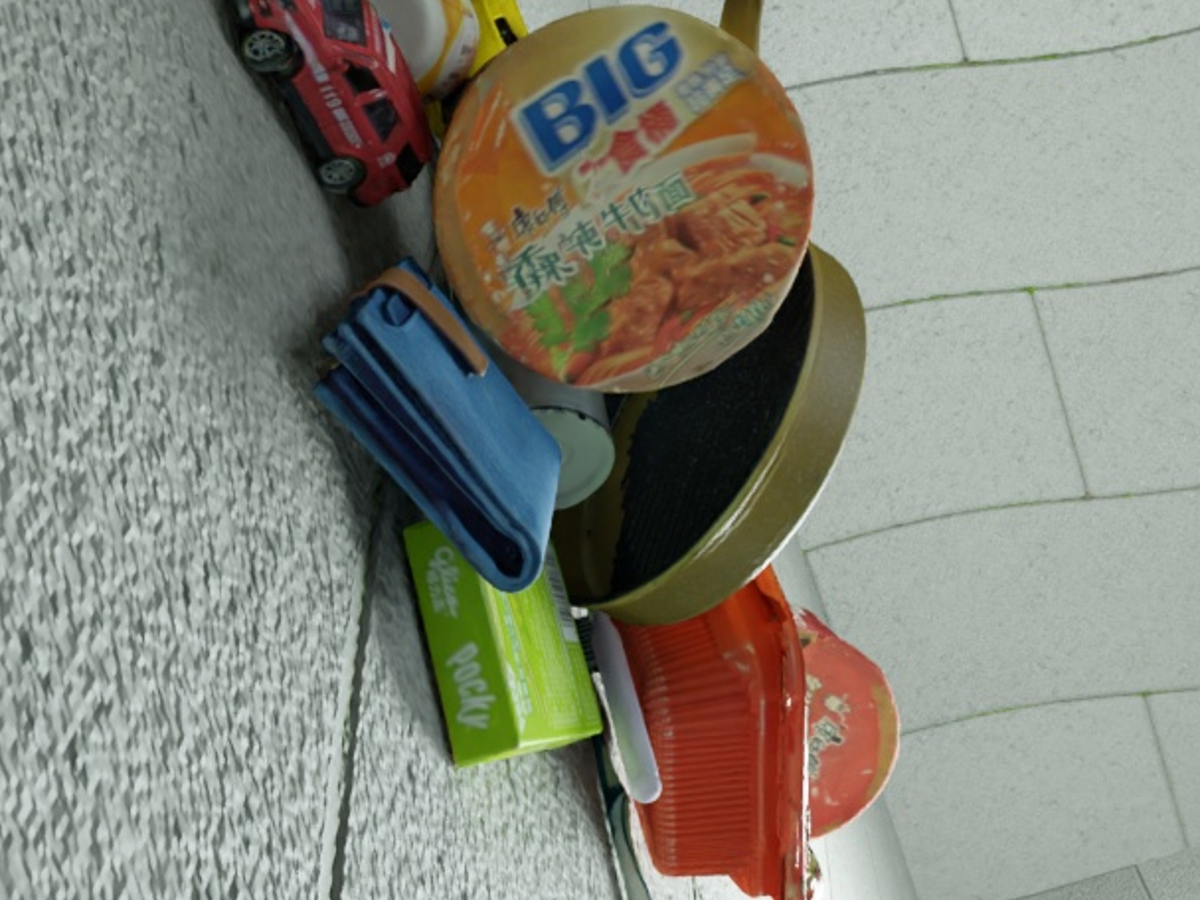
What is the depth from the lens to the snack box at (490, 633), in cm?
69.3
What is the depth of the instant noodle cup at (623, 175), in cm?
74.3
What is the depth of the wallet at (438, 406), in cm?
63.5
